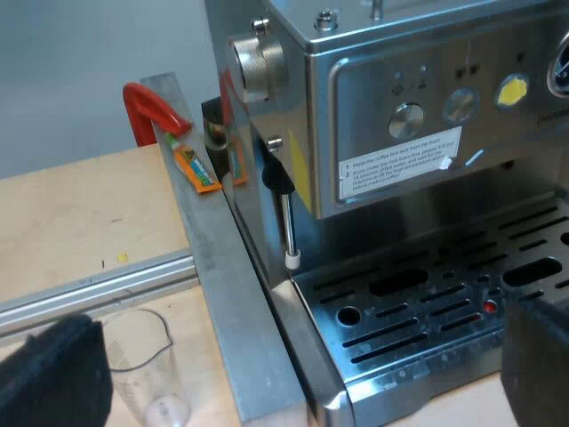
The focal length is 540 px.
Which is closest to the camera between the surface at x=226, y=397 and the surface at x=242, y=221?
The surface at x=226, y=397, it seems.
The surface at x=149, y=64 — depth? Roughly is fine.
Somewhere near 911 millimetres.
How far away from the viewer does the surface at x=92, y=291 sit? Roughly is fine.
Its depth is about 526 millimetres.
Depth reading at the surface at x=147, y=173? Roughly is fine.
703 millimetres, roughly.
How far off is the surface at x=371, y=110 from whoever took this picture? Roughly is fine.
Roughly 256 millimetres from the viewpoint.
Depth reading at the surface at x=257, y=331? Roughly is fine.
451 millimetres or so.
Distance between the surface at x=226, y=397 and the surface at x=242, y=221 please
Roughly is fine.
About 173 millimetres apart.
